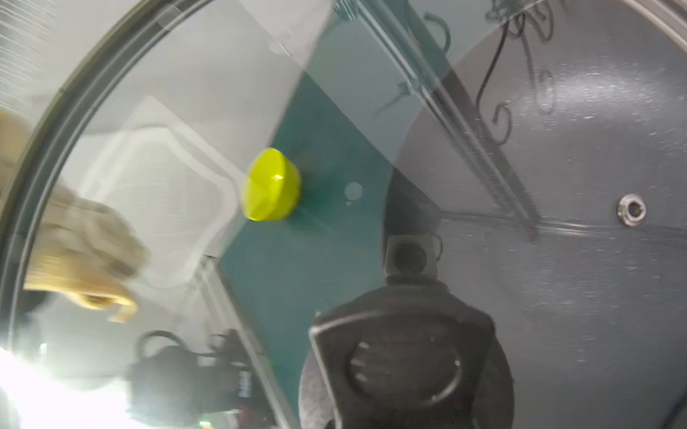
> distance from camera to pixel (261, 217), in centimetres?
65.2 centimetres
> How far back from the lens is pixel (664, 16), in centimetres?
11.6 centimetres
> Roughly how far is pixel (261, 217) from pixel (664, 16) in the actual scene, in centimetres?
59.7 centimetres
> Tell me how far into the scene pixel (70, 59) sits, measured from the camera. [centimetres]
58.0 centimetres
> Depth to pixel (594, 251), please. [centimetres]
22.1 centimetres
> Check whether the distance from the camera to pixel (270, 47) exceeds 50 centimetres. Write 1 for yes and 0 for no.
1
